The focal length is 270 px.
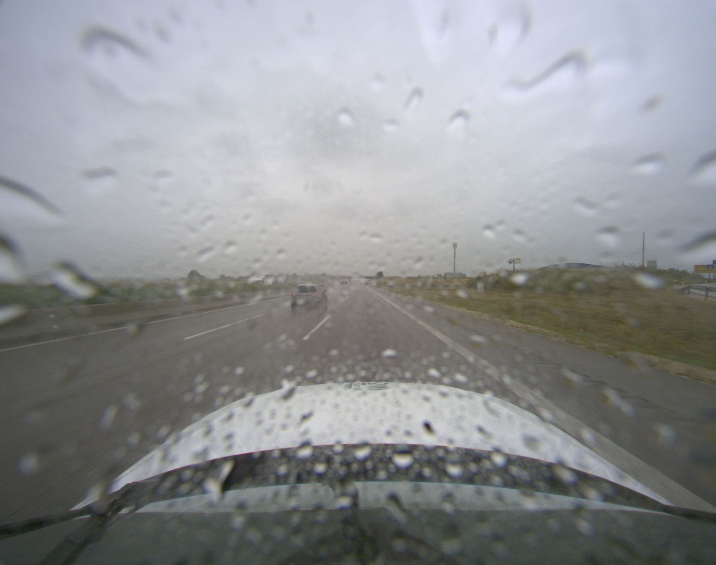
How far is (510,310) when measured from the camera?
622 inches

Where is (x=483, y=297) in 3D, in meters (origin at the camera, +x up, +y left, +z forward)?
(-1.38, -10.25, 22.79)

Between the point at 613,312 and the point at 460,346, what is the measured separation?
9.40m

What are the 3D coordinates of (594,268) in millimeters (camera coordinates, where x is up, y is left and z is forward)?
(1412, -27638, 31968)

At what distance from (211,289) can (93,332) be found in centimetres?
1024

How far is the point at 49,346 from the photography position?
21.9 feet

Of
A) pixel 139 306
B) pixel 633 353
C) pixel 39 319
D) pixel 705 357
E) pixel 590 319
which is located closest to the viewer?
pixel 633 353

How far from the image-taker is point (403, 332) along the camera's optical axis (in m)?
8.16

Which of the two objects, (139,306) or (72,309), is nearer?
(72,309)

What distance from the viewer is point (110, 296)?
11.2m

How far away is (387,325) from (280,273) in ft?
21.9

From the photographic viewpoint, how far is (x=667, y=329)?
8.53 m

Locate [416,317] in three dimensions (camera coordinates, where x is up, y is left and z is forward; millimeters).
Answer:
(-1541, -2267, 11361)

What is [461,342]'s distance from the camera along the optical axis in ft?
21.5

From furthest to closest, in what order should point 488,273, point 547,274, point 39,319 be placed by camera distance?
point 488,273 > point 547,274 > point 39,319

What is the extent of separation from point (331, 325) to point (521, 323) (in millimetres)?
7126

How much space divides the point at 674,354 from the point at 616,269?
33.4 meters

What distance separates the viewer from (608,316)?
10.7 meters

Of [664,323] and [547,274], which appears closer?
[664,323]

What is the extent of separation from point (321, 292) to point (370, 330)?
8.39 metres

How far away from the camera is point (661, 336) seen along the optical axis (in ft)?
26.3

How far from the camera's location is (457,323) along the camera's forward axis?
9.67 metres

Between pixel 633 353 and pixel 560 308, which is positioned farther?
pixel 560 308
